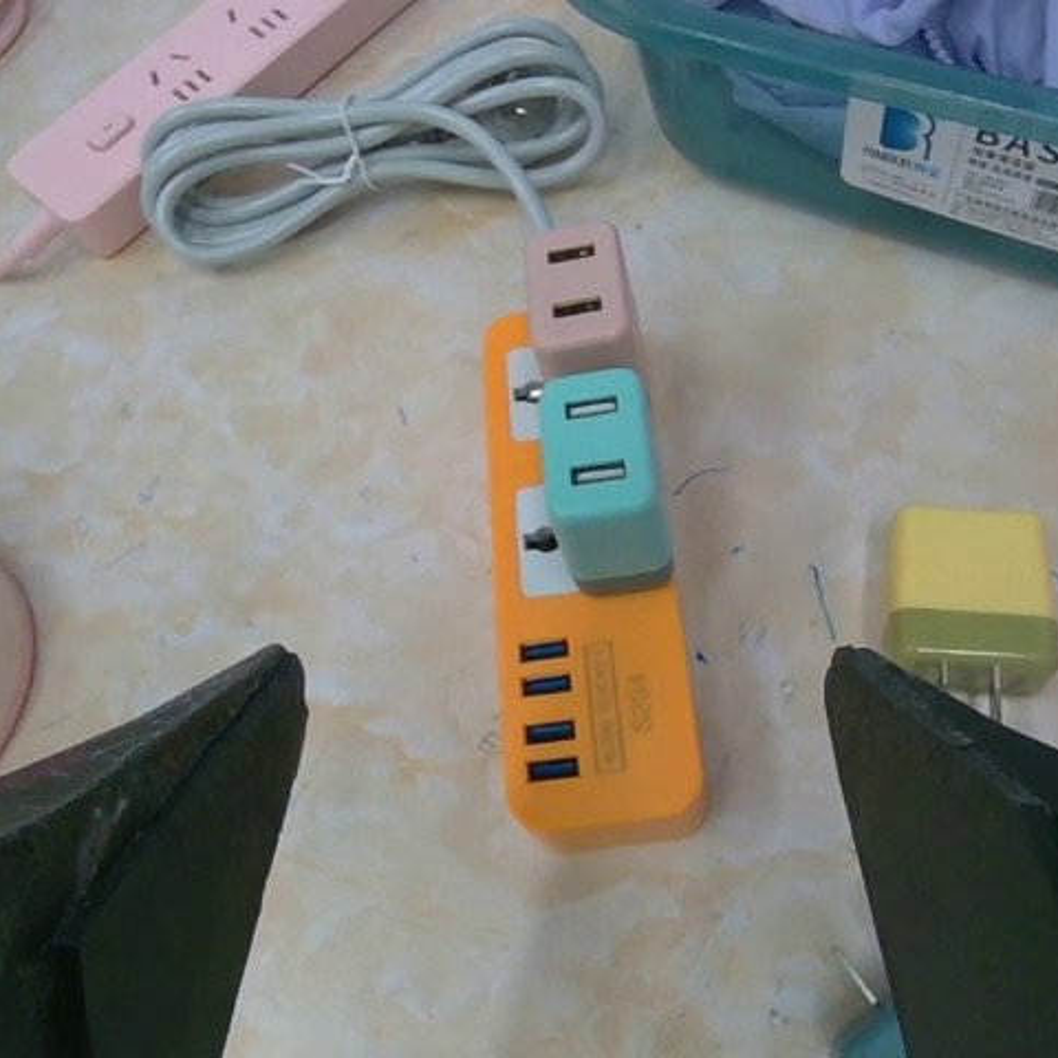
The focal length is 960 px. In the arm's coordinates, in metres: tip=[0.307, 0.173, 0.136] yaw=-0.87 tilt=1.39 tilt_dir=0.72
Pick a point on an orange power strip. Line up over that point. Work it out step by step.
Orange power strip: pixel (600, 732)
Spot straight below the gripper: (632, 810)
Gap right in the picture ≈ -0.007 m
Gap up in the picture ≈ 0.019 m
Picture right, in the arm's axes = (cos(yaw), sin(yaw)) = (cos(-0.87), sin(-0.87)) = (0.645, -0.764)
Picture up, in the arm's axes = (-sin(yaw), cos(yaw)) = (0.764, 0.645)
Move = gap right × picture right + gap up × picture up = -0.007 × (0.645, -0.764) + 0.019 × (0.764, 0.645) = (0.010, 0.018) m
New position = tip + move = (0.307, 0.173) + (0.010, 0.018) = (0.317, 0.191) m
Length of the move = √(0.010² + 0.018²) = 0.021 m
Lined up to begin with (within 0.02 m)? 0.021 ≥ 0.02, so no
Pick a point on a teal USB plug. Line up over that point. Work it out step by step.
Teal USB plug: pixel (607, 508)
Spot straight below the gripper: (632, 810)
Gap right in the picture ≈ 0.001 m
Gap up in the picture ≈ 0.054 m
Picture right, in the arm's axes = (cos(yaw), sin(yaw)) = (cos(-0.87), sin(-0.87)) = (0.645, -0.764)
Picture up, in the arm's axes = (-sin(yaw), cos(yaw)) = (0.764, 0.645)
Move = gap right × picture right + gap up × picture up = 0.001 × (0.645, -0.764) + 0.054 × (0.764, 0.645) = (0.042, 0.034) m
New position = tip + move = (0.307, 0.173) + (0.042, 0.034) = (0.349, 0.207) m
Length of the move = √(0.042² + 0.034²) = 0.054 m
Lined up to begin with (within 0.02 m)? 0.054 ≥ 0.02, so no
